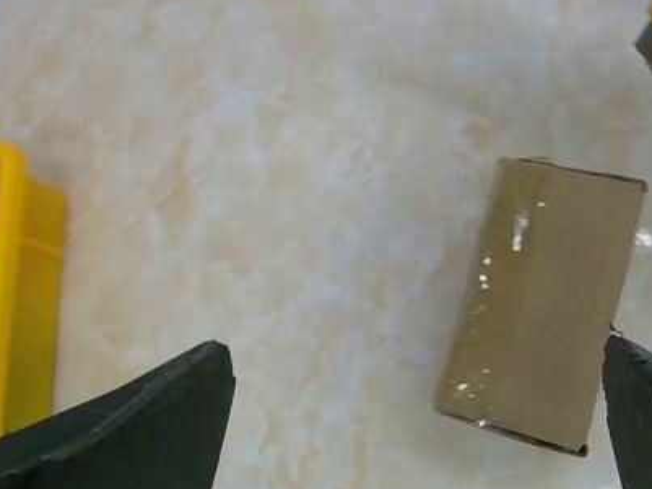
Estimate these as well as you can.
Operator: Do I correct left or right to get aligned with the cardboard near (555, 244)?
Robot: right
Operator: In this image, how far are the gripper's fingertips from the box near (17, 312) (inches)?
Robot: 13.5
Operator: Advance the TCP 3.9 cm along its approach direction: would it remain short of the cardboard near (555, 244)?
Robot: Yes.
